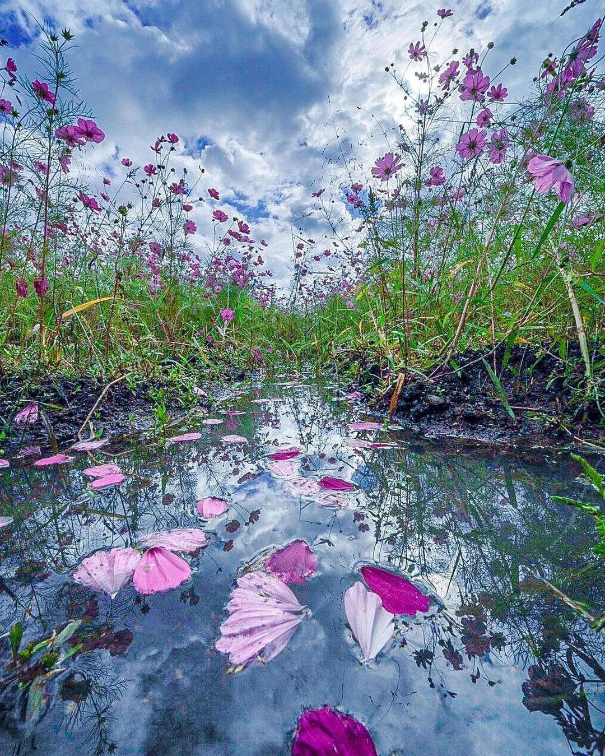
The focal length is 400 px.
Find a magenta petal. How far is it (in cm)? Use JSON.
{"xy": [395, 591], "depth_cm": 17.6}
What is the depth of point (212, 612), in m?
0.17
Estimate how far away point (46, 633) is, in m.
0.16
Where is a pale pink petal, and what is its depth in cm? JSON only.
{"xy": [258, 619], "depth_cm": 16.4}
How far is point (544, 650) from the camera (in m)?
0.15
